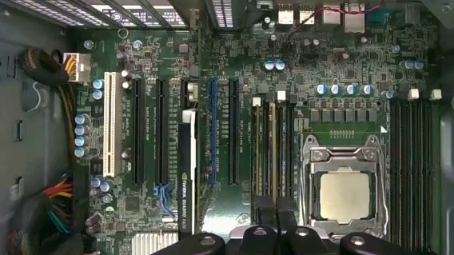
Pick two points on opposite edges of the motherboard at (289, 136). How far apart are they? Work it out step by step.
Real size ≈ 30.8 cm
Endpoints: (77, 153), (433, 126)
Size in the image = √((433 - 77)² + (153 - 126)²) = 357 px
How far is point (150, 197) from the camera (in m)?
0.272
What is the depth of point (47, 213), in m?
0.224
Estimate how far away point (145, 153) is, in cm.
27.2
